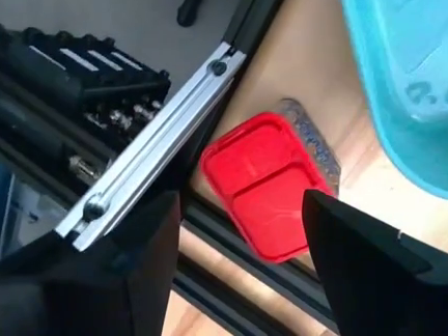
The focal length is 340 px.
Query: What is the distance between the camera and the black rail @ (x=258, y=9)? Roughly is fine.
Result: 22 centimeters
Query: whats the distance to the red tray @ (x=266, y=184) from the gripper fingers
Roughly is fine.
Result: 5 centimeters
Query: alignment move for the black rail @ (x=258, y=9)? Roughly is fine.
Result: Right by 2 centimeters, up by 6 centimeters
